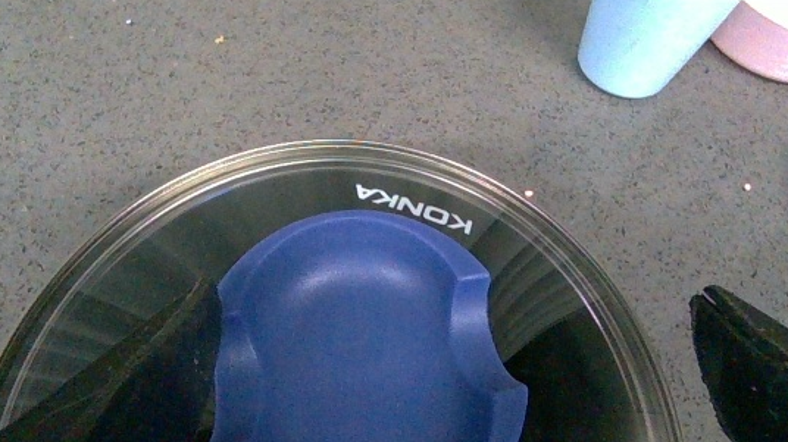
- How far forward along the gripper's pointing direction does the cup at <631, 33> sit relative to the gripper's fingertips?
[A] 33 in [B] 17 in [C] 5 in [D] 9 in
- D
- I'm aiming for the lid at <174, 231>: left or right from here?
[A] left [B] right
- A
- Should the TCP slide left or right to align with the cup at <631, 33>?
[A] left [B] right
- B
